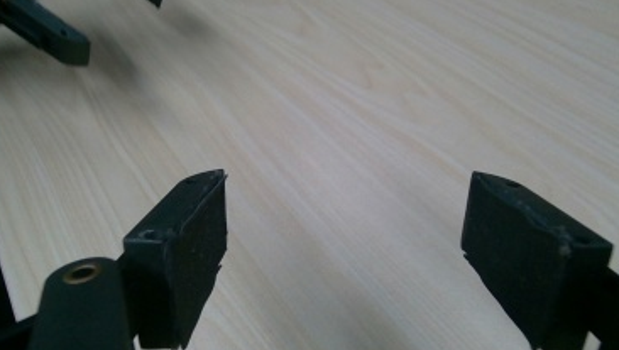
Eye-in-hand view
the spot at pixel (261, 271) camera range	18.4 centimeters
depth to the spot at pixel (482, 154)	21.3 centimeters
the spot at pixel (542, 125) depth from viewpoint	22.1 centimeters
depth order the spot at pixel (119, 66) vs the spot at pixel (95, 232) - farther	The spot at pixel (119, 66)
